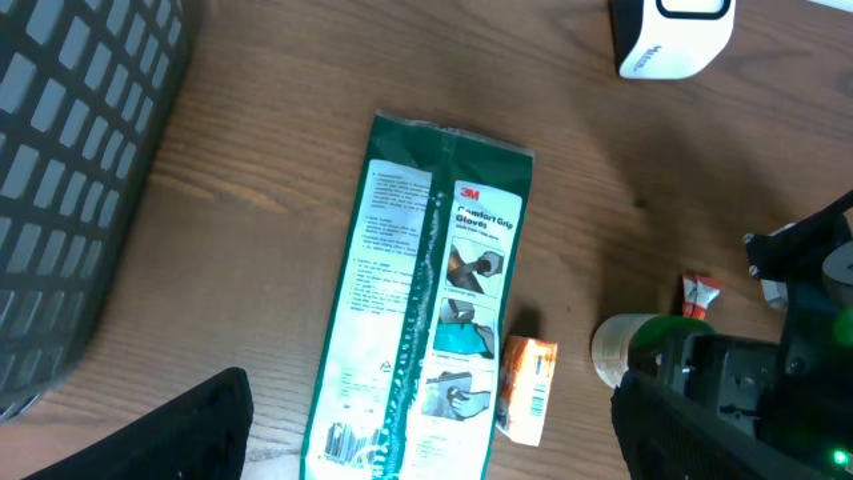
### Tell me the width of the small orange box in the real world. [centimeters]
3.4

